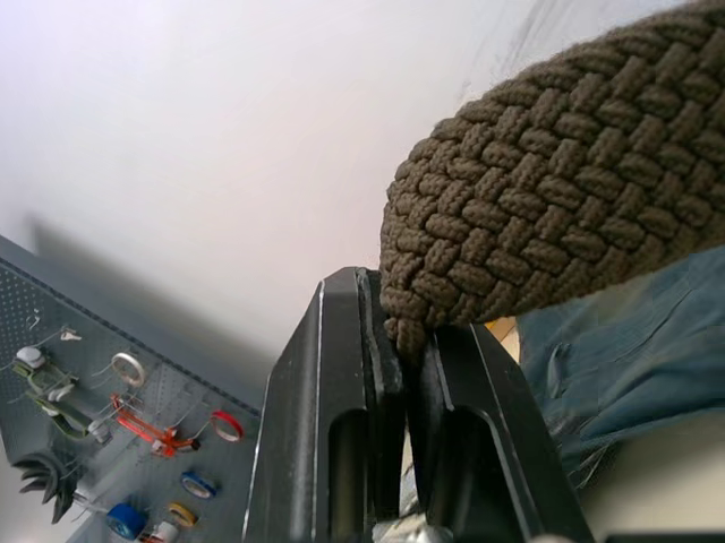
<question>How long would a straight line from pixel x=377, y=356 to the braided belt @ x=568, y=205 be?
A. 4 centimetres
B. 2 centimetres
C. 7 centimetres</question>
<answer>A</answer>
<question>Depth reading at pixel x=670, y=59?
A. 6 centimetres
B. 24 centimetres
C. 12 centimetres</question>
<answer>A</answer>
<question>what's the gap in depth from the braided belt @ x=568, y=205 to pixel x=360, y=75
A. 55 centimetres
B. 83 centimetres</question>
<answer>A</answer>
